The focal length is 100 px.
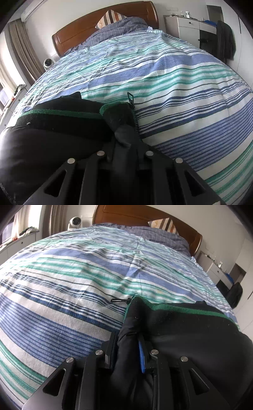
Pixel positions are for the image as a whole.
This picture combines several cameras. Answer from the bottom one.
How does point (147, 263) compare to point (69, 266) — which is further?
point (147, 263)

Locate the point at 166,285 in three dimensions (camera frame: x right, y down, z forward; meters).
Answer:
(0.105, -0.060, 0.230)

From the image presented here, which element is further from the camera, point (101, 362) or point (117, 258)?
point (117, 258)

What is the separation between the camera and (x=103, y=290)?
0.152 metres

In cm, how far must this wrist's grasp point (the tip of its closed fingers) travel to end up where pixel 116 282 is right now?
9.7

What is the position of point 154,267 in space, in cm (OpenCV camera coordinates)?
(9.6, -13.6, 28.9)

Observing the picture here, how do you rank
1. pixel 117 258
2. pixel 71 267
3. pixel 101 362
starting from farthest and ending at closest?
1. pixel 117 258
2. pixel 71 267
3. pixel 101 362

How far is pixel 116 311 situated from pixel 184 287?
0.254 meters

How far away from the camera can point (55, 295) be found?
0.384 ft

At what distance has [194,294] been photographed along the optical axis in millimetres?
266

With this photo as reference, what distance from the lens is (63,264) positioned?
0.541 feet

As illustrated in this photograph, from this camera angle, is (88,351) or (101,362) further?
(88,351)

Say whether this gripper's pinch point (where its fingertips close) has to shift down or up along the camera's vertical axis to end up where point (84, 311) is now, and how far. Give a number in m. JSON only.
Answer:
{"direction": "up", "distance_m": 0.032}

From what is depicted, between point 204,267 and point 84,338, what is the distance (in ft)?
6.312

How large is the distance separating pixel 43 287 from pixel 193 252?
1949 mm

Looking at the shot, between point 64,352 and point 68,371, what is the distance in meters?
0.037

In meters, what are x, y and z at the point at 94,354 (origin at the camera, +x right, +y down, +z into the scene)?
(-0.026, 0.039, 0.074)

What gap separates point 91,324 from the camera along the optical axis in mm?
111

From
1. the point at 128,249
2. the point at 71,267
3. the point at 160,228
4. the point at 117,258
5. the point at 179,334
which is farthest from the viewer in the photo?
the point at 160,228

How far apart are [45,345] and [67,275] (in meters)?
0.125

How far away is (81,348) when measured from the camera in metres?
0.090

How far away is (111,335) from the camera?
102mm

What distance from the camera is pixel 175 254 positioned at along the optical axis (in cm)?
77.4

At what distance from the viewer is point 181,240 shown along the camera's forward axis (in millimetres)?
947

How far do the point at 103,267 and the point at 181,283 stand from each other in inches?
10.15

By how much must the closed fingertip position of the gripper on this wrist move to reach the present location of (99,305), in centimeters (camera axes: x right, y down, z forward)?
(-3.5, -4.0, 0.1)

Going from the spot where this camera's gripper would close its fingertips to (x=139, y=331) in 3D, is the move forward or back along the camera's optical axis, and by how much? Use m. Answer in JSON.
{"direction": "back", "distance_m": 0.022}
